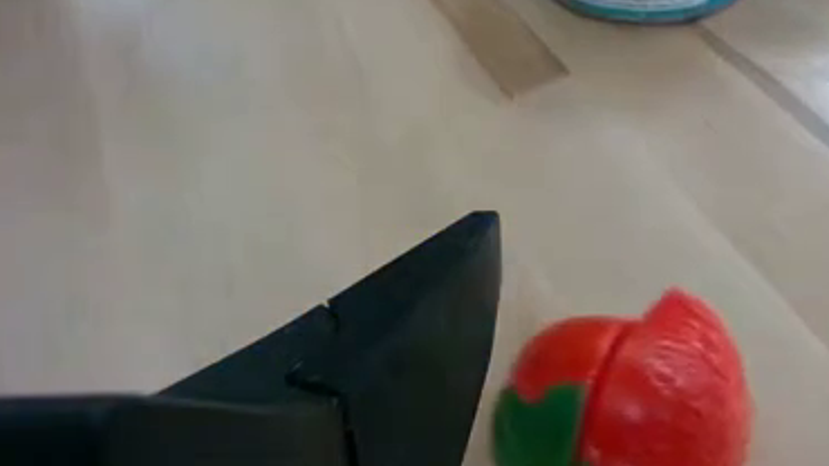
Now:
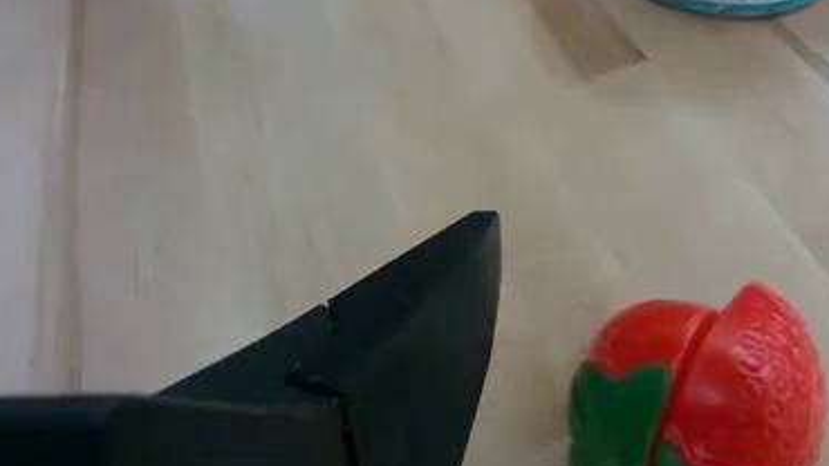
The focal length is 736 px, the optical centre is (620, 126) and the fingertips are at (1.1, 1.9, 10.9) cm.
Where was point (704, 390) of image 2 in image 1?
[621, 405]
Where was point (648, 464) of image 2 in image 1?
out of view
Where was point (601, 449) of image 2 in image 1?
out of view
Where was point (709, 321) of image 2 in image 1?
[623, 334]
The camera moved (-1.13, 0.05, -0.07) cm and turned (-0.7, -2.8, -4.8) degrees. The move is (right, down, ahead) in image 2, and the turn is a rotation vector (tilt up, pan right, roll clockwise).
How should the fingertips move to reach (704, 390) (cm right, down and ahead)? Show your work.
Same point in image 1: (621, 405)
Lens distortion: small
Without the rotation = (621, 405) rotated by (0.7, 2.8, 4.8) degrees = (634, 396)
Disparity in x = 634 - 704 = -70 px
Pixels from centre = 634 - 620 = 14 px
Depth = (focal length * move right - pixels from centre * move ahead) / disparity = (736 * (-1.13) - 14 * (-0.07)) / (-70) = (-831.68 - (-0.98)) / (-70) = -830.7 / (-70) = 11.9 cm
Right of the camera = (x - centre x) * depth / focal length = (704 - 620) * 11.9 / 736 = 1.4 cm
Down from the camera = (y - centre y) * depth / focal length = (390 - 126) * 11.9 / 736 = 4.3 cm
From the fingertips = (right, down, depth) - fingertips = (1.4, 4.3, 11.9) - (1.1, 1.9, 10.9) = (0.3, 2.4, 1.0) cm
Is that point where the fingertips would close? no
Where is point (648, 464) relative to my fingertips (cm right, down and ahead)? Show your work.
Same point in image 1: out of view, so can't triangulate
Depth: about 11.4 cm
Right of the camera = (x - centre x) * depth / focal length = (648 - 620) * 11.4 / 736 = 0.4 cm
Down from the camera = (y - centre y) * depth / focal length = (464 - 126) * 11.4 / 736 = 5.2 cm
From the fingertips = (right, down, depth) - fingertips = (0.4, 5.2, 11.4) - (1.1, 1.9, 10.9) = (-0.7, 3.3, 0.5) cm
Is that point where the fingertips would close? no
